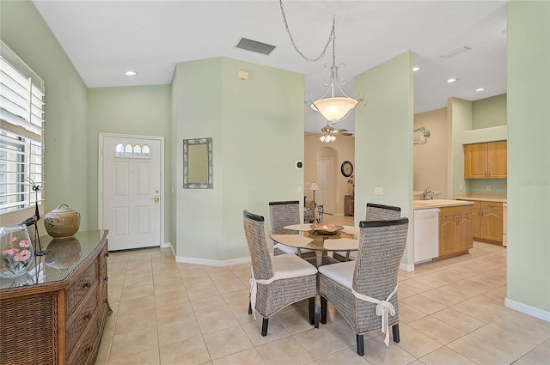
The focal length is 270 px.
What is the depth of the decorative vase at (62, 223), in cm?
206.4
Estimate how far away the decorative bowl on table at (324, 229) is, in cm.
267.2
